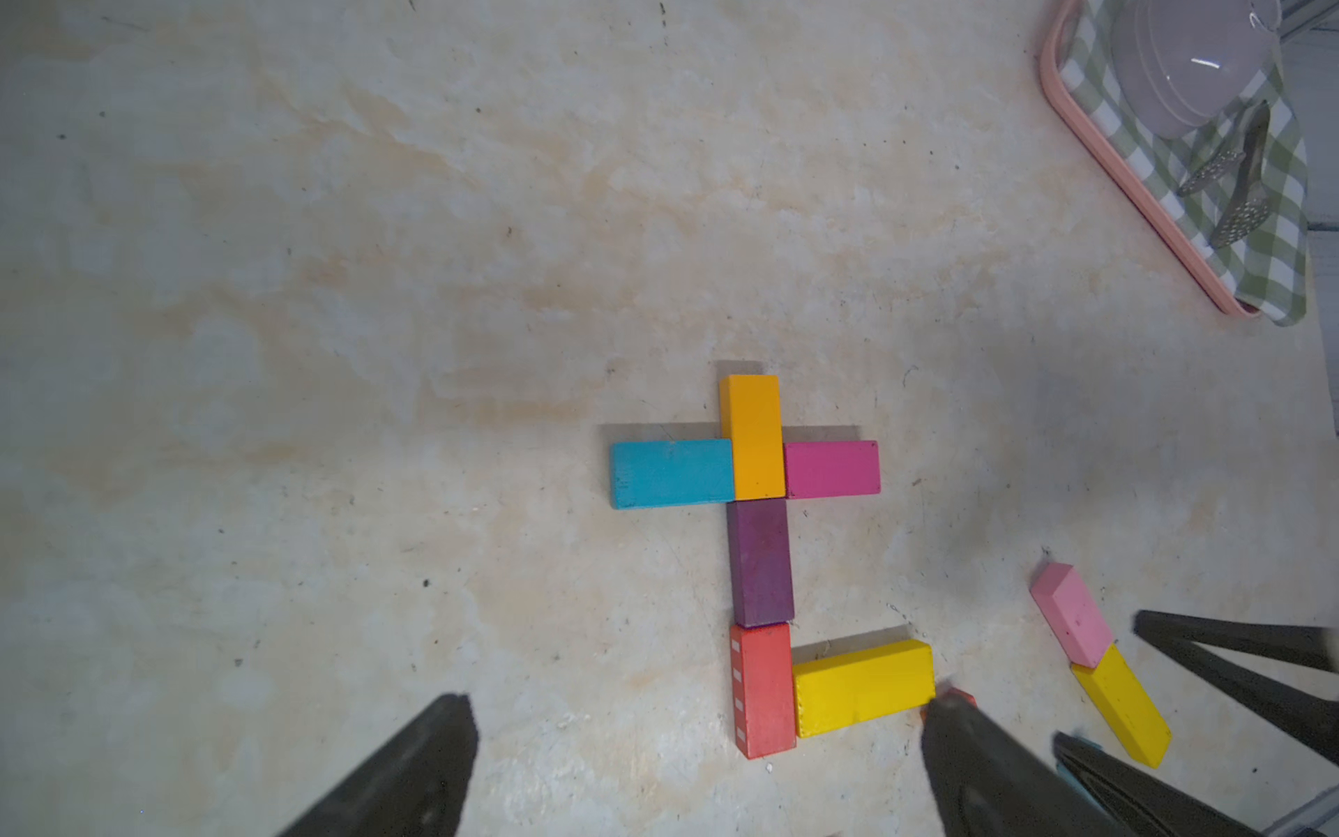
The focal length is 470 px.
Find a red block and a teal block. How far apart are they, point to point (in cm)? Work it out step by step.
Red block: pixel (760, 646), depth ≈ 23.1 cm
Teal block: pixel (657, 472), depth ≈ 22.1 cm
Gap in the image plane ≈ 9.5 cm
Depth gap = 23.1 − 22.1 = 1.0 cm
Distance = √(gap in the image plane² + depth gap²) = √(9.5² + 1.0²) = 9.6 cm
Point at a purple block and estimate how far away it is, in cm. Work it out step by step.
Pixel: (755, 518)
Edge pixels: (731, 565), (789, 561)
Size in pixels = √((789 − 731)² + (565 − 561)²) = 58 px
True size ≈ 3.1 cm
Distance from the camera = focal length × true size / size in pixels = 470 × 3.1 / 58 = 25.1 cm
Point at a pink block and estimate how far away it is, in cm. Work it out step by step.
Pixel: (1062, 594)
Edge pixels: (1051, 628), (1095, 602)
Size in pixels = √((1095 − 1051)² + (628 − 602)²) = 51 px
True size ≈ 3.5 cm
Distance from the camera = focal length × true size / size in pixels = 470 × 3.5 / 51 = 32.3 cm
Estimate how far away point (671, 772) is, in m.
0.23
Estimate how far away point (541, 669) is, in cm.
21.1
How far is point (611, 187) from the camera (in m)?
0.24
